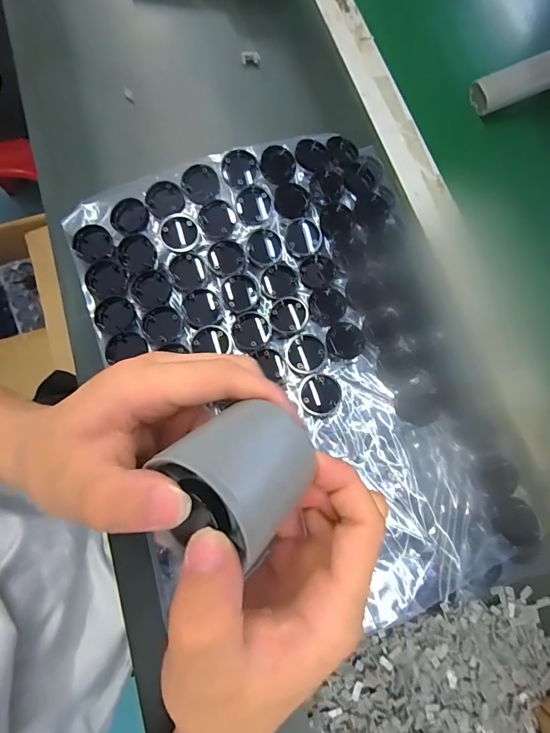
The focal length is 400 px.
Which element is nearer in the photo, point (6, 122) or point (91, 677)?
point (91, 677)

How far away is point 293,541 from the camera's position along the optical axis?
22.4 centimetres

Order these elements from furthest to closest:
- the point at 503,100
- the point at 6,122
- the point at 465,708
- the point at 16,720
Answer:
the point at 6,122 > the point at 503,100 > the point at 16,720 > the point at 465,708

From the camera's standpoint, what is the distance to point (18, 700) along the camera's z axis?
0.33m

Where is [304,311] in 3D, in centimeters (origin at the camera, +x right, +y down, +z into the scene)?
(2.5, -4.4, 30.4)

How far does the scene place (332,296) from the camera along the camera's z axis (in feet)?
1.02

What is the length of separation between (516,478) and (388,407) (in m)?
0.10

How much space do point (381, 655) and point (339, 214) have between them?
31.8 cm

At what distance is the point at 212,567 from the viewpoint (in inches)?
5.66

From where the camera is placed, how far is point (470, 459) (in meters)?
0.28

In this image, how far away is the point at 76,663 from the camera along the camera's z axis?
364 mm

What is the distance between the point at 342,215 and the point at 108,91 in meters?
0.32

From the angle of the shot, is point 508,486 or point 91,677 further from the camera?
point 91,677

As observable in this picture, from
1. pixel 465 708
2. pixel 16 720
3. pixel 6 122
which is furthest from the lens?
pixel 6 122

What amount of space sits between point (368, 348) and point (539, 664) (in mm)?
233

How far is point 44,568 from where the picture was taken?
355 mm

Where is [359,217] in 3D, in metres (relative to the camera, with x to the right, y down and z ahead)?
(0.073, -0.127, 0.324)

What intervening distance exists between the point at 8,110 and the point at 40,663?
79.4cm

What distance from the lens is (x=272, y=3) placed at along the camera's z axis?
16.06 inches

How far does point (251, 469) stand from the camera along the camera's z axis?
0.16m

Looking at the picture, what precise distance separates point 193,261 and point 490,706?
1.173 feet

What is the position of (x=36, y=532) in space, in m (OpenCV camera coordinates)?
(-0.197, 0.138, 0.357)

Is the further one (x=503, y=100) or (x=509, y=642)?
(x=503, y=100)
